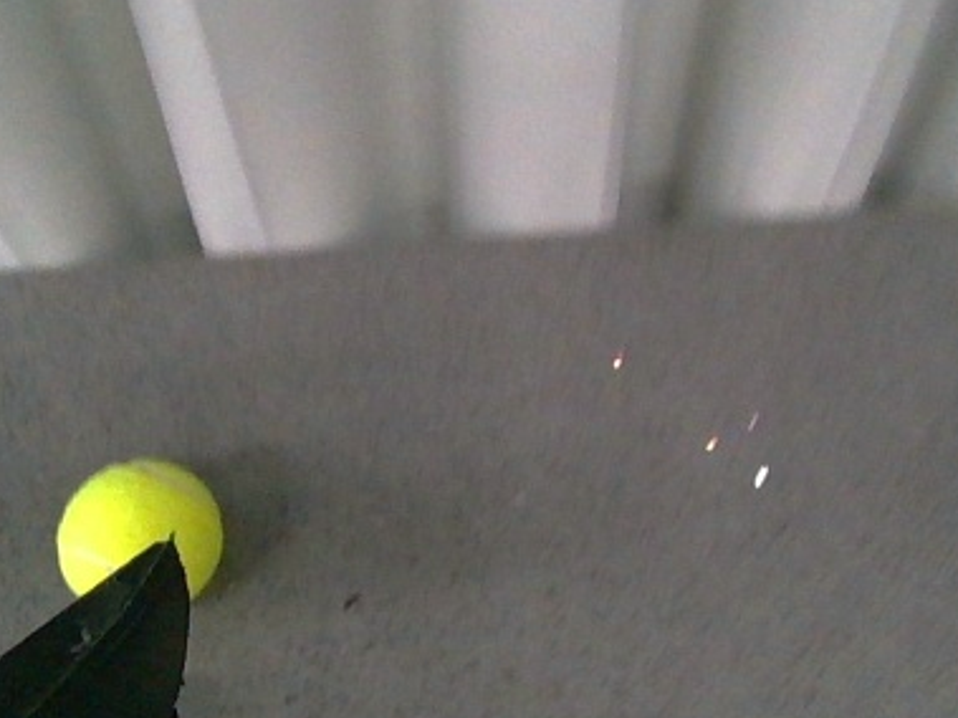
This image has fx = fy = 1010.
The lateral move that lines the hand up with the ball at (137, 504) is 17.2 cm left.
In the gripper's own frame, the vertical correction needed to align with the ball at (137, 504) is 20.7 cm down.
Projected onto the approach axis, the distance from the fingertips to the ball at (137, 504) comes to 27.0 cm.
